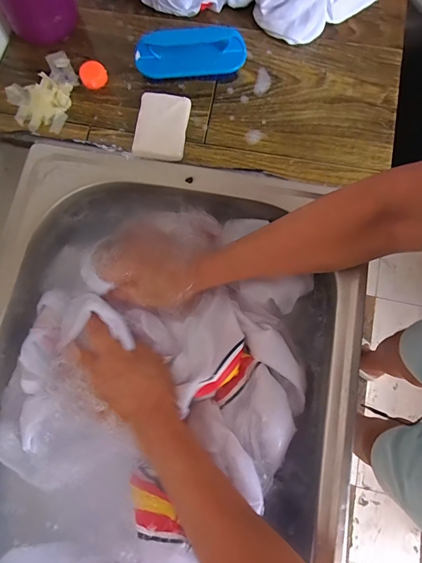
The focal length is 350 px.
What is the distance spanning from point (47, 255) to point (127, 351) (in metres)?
0.150

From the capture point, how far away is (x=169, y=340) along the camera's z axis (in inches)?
16.00

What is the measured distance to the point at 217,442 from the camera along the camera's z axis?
0.367 meters

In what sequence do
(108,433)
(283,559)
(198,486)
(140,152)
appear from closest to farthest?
1. (283,559)
2. (198,486)
3. (108,433)
4. (140,152)

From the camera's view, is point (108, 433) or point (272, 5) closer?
point (108, 433)

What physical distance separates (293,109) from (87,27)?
0.290m

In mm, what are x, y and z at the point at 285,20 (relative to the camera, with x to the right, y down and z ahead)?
(91, -319, 427)

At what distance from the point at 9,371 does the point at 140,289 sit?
0.170m

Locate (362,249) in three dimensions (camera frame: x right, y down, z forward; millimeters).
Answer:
(142, -30, 328)

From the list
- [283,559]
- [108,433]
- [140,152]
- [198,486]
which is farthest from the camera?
[140,152]

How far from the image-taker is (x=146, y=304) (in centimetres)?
39.5

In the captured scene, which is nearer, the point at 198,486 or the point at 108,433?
the point at 198,486

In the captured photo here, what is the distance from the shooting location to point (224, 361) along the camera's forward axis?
1.220 ft

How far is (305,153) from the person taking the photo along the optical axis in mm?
410

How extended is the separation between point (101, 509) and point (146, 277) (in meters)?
0.239

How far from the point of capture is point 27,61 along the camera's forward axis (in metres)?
0.440

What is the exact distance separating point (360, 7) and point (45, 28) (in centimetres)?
40.2

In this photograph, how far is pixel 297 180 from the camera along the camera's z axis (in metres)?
0.402

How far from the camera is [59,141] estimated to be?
1.361ft

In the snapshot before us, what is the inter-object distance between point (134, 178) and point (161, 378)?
0.230m

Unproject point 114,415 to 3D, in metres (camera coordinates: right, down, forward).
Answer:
(-0.101, 0.140, 0.365)

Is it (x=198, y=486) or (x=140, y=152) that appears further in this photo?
(x=140, y=152)

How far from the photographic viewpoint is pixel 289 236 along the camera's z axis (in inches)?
13.46
